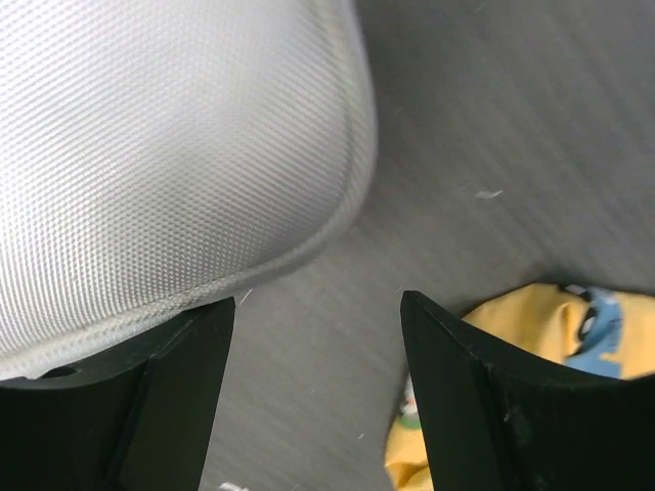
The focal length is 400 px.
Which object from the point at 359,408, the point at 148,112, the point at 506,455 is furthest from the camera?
the point at 359,408

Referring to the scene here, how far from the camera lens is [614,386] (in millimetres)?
43

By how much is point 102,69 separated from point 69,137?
0.060ft

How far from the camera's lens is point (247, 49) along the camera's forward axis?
10.5cm

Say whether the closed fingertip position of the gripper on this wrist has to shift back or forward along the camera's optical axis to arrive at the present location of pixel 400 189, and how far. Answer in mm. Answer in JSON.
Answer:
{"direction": "forward", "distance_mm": 54}

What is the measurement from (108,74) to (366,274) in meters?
0.15

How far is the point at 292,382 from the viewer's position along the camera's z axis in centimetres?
24.1

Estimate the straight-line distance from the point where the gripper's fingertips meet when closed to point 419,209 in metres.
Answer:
0.09

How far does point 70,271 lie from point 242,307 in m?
0.12

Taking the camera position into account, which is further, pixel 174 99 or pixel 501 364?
pixel 174 99

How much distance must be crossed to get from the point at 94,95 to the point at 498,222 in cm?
18.9

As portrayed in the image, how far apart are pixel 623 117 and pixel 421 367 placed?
0.17 m

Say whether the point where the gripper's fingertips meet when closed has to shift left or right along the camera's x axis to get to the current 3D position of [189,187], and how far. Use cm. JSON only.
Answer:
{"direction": "left", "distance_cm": 3.3}

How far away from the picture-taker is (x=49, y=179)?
0.320ft

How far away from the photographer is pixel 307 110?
0.371ft

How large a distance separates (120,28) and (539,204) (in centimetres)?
20.0

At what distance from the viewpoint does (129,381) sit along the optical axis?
2.83 inches

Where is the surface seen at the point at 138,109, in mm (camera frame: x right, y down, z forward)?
(-46, -35, 100)

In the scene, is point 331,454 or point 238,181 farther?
point 331,454

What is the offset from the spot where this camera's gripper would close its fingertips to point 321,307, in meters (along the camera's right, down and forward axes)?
(0.002, 0.014, 0.075)

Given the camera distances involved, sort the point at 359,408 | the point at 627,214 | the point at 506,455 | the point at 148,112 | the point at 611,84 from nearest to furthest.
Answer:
1. the point at 506,455
2. the point at 148,112
3. the point at 611,84
4. the point at 627,214
5. the point at 359,408

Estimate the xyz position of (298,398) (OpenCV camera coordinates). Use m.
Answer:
(-0.014, 0.091, 0.245)

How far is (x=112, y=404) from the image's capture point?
66mm

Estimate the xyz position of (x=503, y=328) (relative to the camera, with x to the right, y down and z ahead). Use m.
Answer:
(0.098, 0.043, 0.217)

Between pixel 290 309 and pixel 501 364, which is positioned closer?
pixel 501 364

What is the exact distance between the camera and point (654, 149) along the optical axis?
0.20 metres

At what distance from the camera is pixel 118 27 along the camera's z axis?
0.10m
